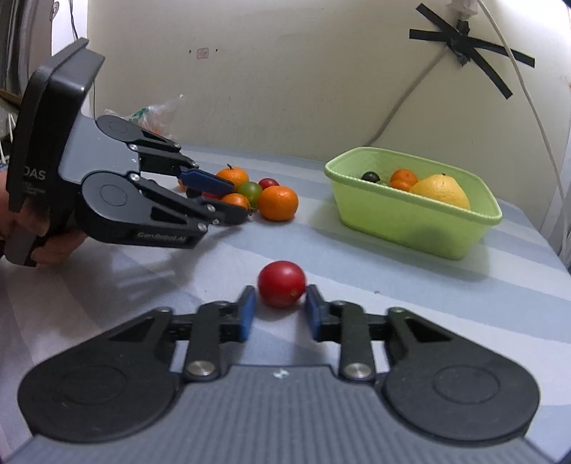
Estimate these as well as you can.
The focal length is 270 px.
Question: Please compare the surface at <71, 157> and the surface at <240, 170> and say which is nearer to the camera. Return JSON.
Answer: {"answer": "surface at <71, 157>"}

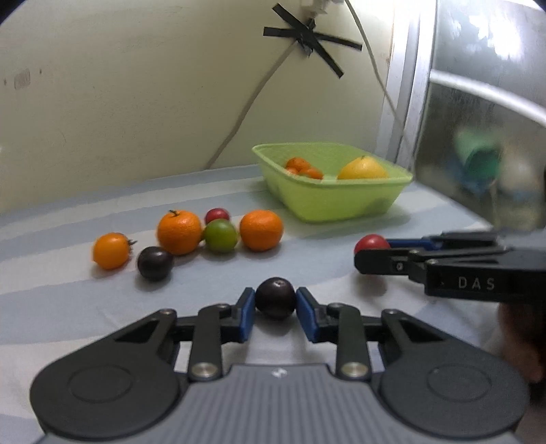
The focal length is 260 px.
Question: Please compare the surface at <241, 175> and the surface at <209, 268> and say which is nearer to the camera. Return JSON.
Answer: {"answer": "surface at <209, 268>"}

